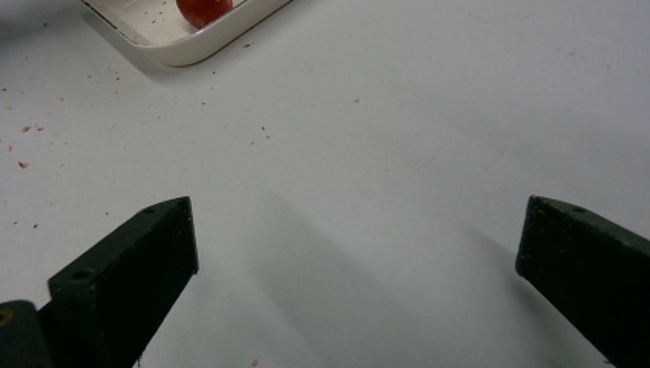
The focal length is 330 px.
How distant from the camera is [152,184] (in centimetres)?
14.5

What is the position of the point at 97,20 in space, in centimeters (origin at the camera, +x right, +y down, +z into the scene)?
(-16.0, -11.5, 23.3)

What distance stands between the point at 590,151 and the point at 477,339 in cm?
8.2

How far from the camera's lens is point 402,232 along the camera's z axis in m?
0.116

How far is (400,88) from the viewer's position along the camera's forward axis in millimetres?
152

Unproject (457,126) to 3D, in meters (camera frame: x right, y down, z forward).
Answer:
(0.054, -0.023, 0.135)

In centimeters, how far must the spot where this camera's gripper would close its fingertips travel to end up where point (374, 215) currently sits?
1.3

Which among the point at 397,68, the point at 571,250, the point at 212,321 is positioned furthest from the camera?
the point at 397,68

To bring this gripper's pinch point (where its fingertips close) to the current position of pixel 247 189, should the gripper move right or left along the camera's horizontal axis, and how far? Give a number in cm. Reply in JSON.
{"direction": "left", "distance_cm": 4.0}

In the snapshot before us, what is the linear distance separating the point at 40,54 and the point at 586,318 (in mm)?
309

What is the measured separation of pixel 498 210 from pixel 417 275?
0.037 m

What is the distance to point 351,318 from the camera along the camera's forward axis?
10.3 cm

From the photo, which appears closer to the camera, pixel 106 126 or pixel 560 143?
pixel 560 143

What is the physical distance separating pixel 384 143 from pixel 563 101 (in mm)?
74

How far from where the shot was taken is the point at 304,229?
122mm

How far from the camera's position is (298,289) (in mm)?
111

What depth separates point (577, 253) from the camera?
0.069 metres

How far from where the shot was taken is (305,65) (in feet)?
0.560

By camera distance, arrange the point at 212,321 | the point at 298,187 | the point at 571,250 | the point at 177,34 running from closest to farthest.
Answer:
1. the point at 571,250
2. the point at 212,321
3. the point at 298,187
4. the point at 177,34

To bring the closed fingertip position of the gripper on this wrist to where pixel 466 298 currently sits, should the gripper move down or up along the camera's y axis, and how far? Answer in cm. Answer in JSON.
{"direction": "down", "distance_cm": 2.8}

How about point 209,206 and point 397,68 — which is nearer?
point 209,206

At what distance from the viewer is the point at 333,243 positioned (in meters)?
0.118

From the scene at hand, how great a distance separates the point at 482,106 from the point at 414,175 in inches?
1.76

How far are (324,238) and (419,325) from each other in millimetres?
42

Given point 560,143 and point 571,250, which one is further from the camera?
point 560,143

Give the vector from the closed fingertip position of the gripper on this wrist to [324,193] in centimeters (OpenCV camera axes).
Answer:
(-0.9, -0.3, 1.7)

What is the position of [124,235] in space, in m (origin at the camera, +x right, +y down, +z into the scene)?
(-0.041, 0.011, 0.069)
